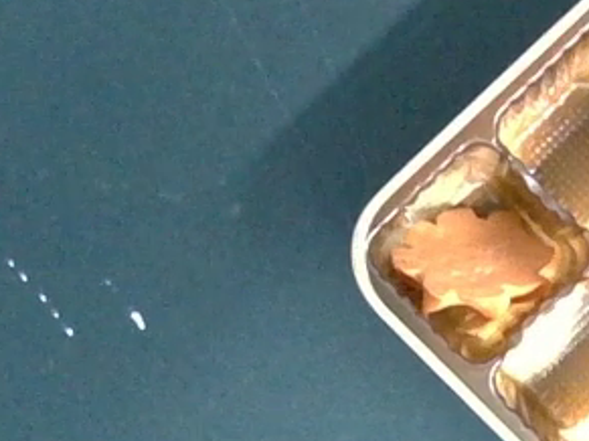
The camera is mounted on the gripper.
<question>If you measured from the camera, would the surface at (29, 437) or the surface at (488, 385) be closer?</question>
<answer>surface at (488, 385)</answer>
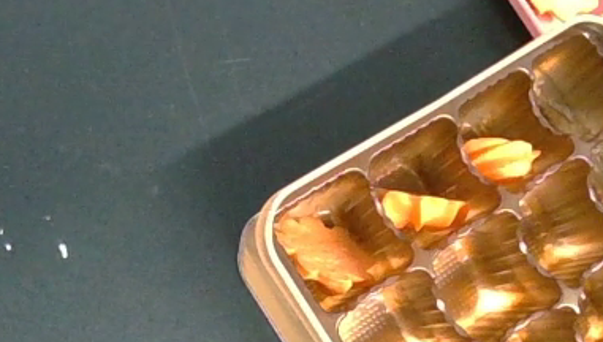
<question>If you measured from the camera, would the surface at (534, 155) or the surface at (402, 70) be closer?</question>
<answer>surface at (534, 155)</answer>
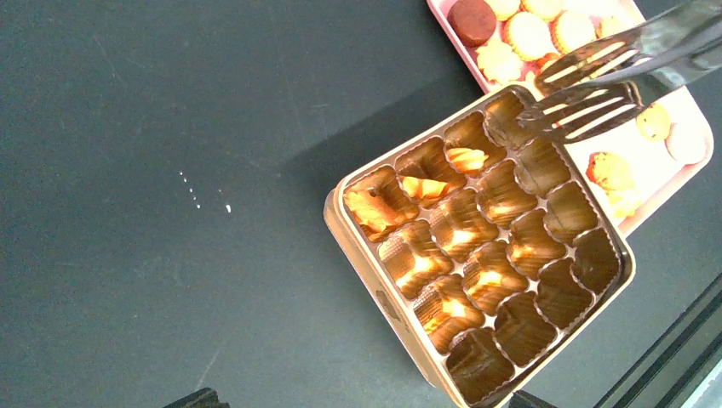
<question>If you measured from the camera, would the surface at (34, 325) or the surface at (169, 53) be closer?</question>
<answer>surface at (34, 325)</answer>
